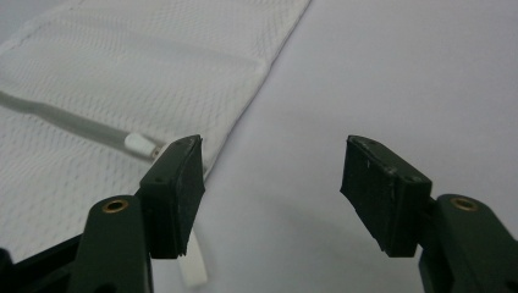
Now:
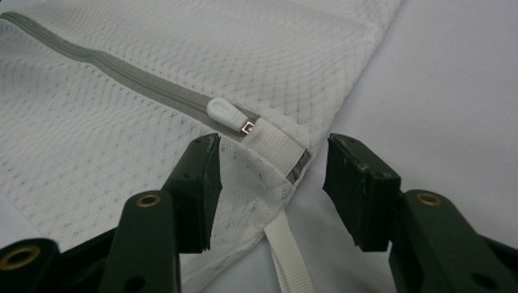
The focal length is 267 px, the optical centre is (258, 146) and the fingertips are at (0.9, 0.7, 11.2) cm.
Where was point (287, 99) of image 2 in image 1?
[188, 127]
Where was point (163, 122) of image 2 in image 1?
[94, 157]
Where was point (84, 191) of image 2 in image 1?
[33, 222]
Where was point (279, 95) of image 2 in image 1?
[182, 125]
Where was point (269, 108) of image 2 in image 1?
[173, 136]
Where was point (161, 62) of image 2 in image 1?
[94, 108]
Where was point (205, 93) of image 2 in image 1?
[127, 129]
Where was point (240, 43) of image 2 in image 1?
[160, 85]
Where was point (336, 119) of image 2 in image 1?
[228, 138]
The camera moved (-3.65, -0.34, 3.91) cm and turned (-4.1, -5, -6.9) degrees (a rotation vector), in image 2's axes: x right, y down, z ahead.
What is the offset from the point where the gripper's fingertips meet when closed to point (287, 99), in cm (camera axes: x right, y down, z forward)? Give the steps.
In image 1: (188, 127)
Lens distortion: small
Corrected for the turn = (188, 127) rotated by (4.1, 5, 6.9) degrees = (216, 101)
Parallax in x = 216 - 287 = -71 px
Pixels from centre = 216 - 258 = -42 px
Depth = (focal length × move right - pixels from centre × move ahead) / parallax = (267 × (-3.65) - (-42) × 3.91) / (-71) = (-974.55 - (-164.22)) / (-71) = -810.33 / (-71) = 11.4 cm
Right of the camera = (x - centre x) × depth / focal length = (287 - 258) × 11.4 / 267 = 1.2 cm
Down from the camera = (y - centre y) × depth / focal length = (99 - 146) × 11.4 / 267 = -2.0 cm
Offset = (right, down, depth) - fingertips = (1.2, -2.0, 11.4) - (0.9, 0.7, 11.2) = (0.3, -2.7, 0.2) cm
Between the fingers? no
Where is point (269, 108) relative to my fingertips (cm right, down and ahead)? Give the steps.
In image 1: (173, 136)
Lens distortion: small
Corrected for the turn = (173, 136) rotated by (4.1, 5, 6.9) degrees = (200, 109)
Parallax in x = 200 - 269 = -69 px
Pixels from centre = 200 - 258 = -58 px
Depth = (focal length × move right - pixels from centre × move ahead) / parallax = (267 × (-3.65) - (-58) × 3.91) / (-69) = (-974.55 - (-226.78)) / (-69) = -747.77 / (-69) = 10.8 cm
Right of the camera = (x - centre x) × depth / focal length = (269 - 258) × 10.8 / 267 = 0.4 cm
Down from the camera = (y - centre y) × depth / focal length = (108 - 146) × 10.8 / 267 = -1.5 cm
Offset = (right, down, depth) - fingertips = (0.4, -1.5, 10.8) - (0.9, 0.7, 11.2) = (-0.5, -2.2, -0.4) cm
Between the fingers? no
